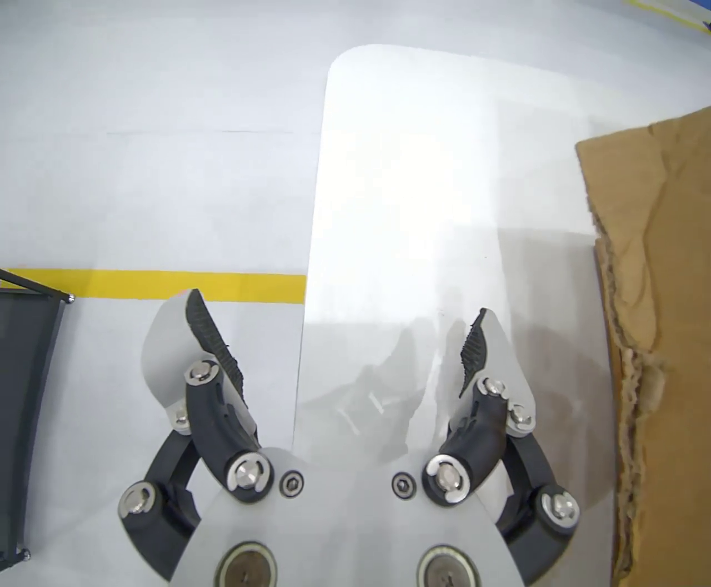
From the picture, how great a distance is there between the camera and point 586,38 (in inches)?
10.53

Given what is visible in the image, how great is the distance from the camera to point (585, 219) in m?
0.178

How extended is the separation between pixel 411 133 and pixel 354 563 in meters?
0.224

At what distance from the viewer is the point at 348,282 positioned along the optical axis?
152 mm

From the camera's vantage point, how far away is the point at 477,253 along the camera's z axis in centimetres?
16.4

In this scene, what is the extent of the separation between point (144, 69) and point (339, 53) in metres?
0.159

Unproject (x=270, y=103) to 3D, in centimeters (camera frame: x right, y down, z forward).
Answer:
(-5.5, -14.4, 19.1)

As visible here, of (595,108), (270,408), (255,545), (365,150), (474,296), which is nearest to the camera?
(255,545)

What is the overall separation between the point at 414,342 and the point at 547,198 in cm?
14.5

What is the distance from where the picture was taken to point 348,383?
13.7cm

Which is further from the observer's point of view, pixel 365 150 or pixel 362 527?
pixel 365 150

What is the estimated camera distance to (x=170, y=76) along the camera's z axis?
0.195 metres

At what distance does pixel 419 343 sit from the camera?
14.5 centimetres

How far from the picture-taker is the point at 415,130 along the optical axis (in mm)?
189

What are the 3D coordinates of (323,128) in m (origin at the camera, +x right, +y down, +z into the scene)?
(-0.015, -0.120, 0.183)

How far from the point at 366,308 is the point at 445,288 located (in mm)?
49

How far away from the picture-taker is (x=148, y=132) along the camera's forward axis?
17.9 cm

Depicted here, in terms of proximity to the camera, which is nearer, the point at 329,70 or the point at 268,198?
the point at 268,198

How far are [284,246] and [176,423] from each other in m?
0.110

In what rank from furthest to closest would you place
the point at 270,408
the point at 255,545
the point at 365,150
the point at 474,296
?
the point at 365,150 → the point at 474,296 → the point at 270,408 → the point at 255,545

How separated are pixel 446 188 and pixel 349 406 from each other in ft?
0.493

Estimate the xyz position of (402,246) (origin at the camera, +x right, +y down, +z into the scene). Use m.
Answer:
(0.035, -0.032, 0.162)

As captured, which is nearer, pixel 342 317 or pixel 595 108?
pixel 342 317
